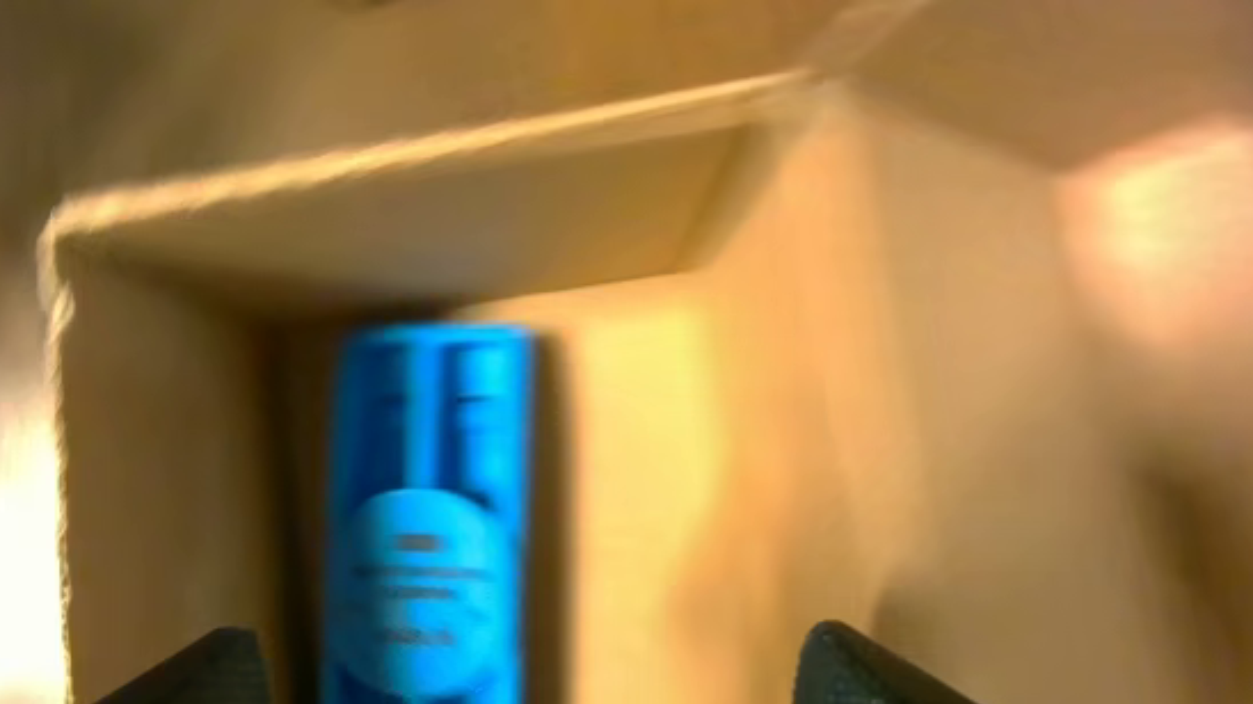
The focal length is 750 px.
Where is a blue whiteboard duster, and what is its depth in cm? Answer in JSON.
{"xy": [431, 414], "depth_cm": 20.5}
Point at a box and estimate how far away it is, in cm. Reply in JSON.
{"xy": [730, 339], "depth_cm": 21.6}
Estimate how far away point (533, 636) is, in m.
0.218
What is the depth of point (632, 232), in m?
0.182
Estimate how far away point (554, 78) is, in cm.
23.6
